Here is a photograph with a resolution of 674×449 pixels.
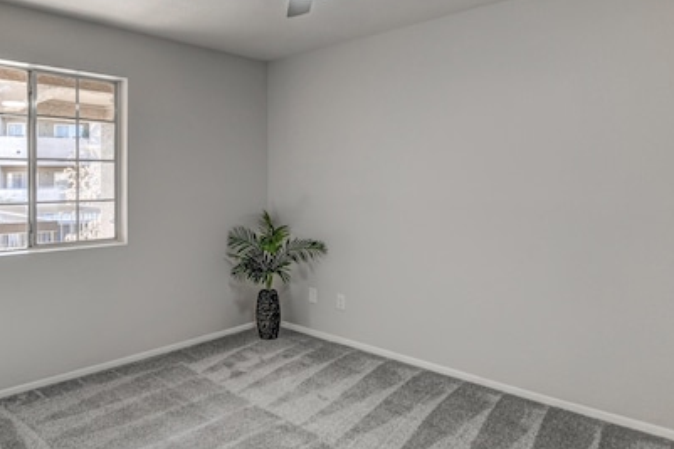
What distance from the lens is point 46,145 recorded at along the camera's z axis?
10.3 ft

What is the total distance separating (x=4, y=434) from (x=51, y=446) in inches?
12.4

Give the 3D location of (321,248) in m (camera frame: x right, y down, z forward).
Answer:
(-0.15, 0.19, 4.20)

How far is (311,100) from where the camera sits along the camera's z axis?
424 cm

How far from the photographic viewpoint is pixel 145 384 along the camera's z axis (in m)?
3.24

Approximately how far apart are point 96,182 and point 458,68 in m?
2.80

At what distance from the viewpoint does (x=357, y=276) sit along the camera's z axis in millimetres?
4068

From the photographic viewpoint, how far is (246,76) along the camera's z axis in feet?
14.3

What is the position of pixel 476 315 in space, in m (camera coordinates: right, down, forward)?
(0.92, 0.60, 3.48)

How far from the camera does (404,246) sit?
3791 millimetres

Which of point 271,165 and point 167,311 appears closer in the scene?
point 167,311

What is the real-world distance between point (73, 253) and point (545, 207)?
3151 millimetres

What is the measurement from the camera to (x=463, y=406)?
3.16m

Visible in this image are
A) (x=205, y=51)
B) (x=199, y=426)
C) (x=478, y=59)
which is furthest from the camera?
(x=205, y=51)

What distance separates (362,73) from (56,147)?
2.42m

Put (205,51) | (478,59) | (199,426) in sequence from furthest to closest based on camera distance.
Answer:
(205,51)
(478,59)
(199,426)

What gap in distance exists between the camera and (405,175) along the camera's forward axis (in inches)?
147

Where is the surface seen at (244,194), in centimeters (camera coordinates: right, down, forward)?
(-88, -29, 444)

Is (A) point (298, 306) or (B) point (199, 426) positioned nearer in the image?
(B) point (199, 426)

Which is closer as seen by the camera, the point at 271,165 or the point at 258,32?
the point at 258,32

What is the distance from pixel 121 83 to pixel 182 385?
89.6 inches

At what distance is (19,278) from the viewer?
297cm

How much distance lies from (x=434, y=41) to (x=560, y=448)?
2.60 metres
